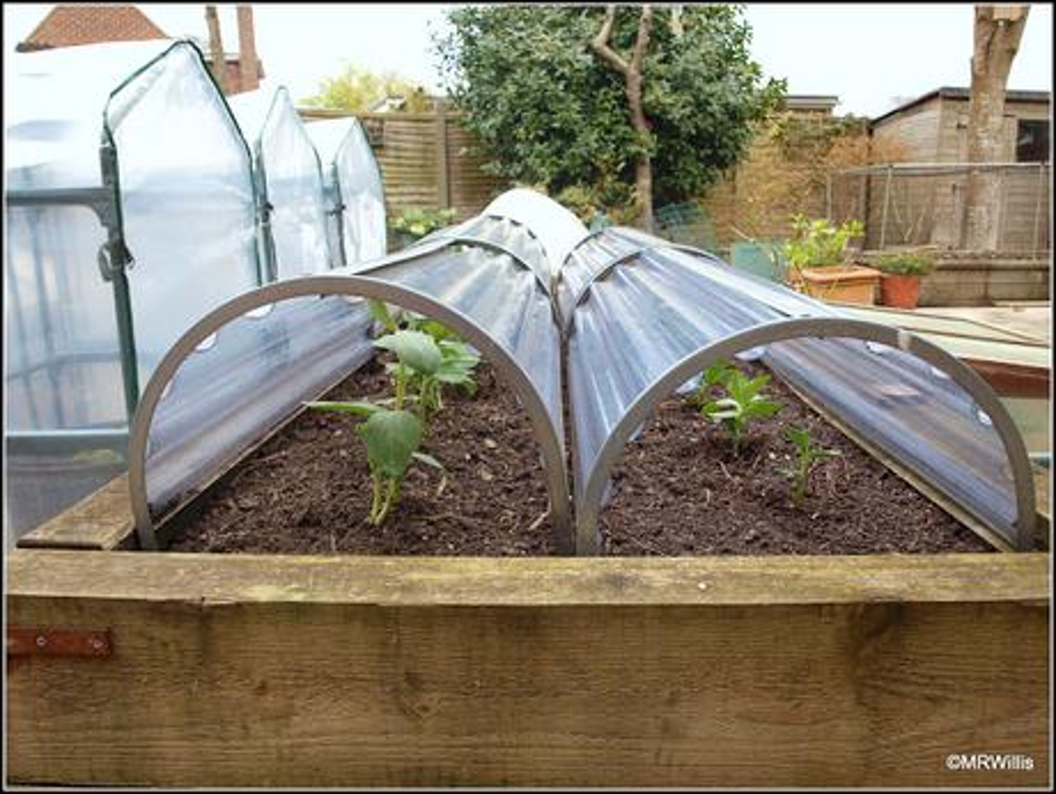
the curved metal hoop at (779, 336) z-depth (cm) = 114.8
depth at the spot at (933, 625) (cm) = 106.0
camera depth of the spot at (740, 595) (cm) = 107.2
lens-to-spot at (138, 662) distance (cm) = 107.6
the spot at (953, 634) range from camera (cm) = 106.3
measured distance the spot at (953, 634) to the curved metal hoop at (779, 336) (cm) = 32.8
